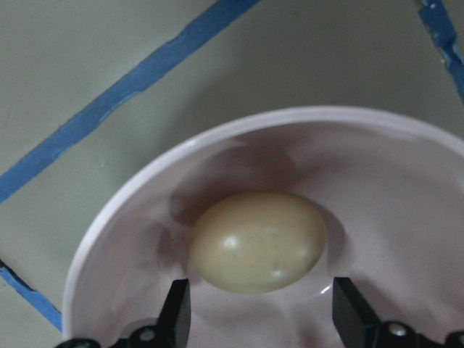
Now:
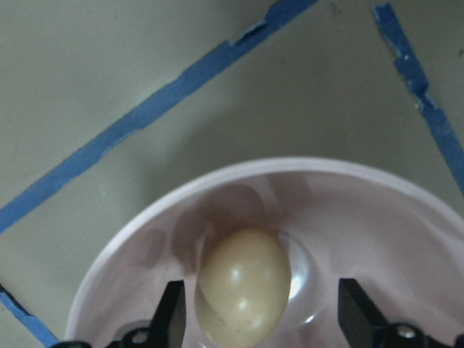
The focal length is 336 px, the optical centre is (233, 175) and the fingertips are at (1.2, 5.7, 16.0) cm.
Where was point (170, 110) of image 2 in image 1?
[172, 70]
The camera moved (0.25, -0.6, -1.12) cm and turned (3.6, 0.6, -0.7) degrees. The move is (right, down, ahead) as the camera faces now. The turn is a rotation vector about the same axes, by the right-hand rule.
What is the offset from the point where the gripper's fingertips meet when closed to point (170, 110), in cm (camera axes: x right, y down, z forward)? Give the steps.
Match in image 1: (172, 70)
Lens distortion: small
Corrected for the turn = (172, 70) rotated by (-3.6, -0.6, 0.7) degrees = (171, 92)
Shift in y = 92 - 110 = -18 px
Pixels from centre = 92 - 175 = -83 px
Depth = (focal length * move down - pixels from centre * move ahead) / shift = (336 * (-0.6) - (-83) * (-1.12)) / (-18) = (-201.6 - 92.96) / (-18) = -294.56 / (-18) = 16.4 cm
Right of the camera = (x - centre x) * depth / focal length = (170 - 233) * 16.4 / 336 = -3.1 cm
Down from the camera = (y - centre y) * depth / focal length = (110 - 175) * 16.4 / 336 = -3.2 cm
Offset = (right, down, depth) - fingertips = (-3.1, -3.2, 16.4) - (1.2, 5.7, 16.0) = (-4.3, -8.9, 0.4) cm
Between the fingers? no
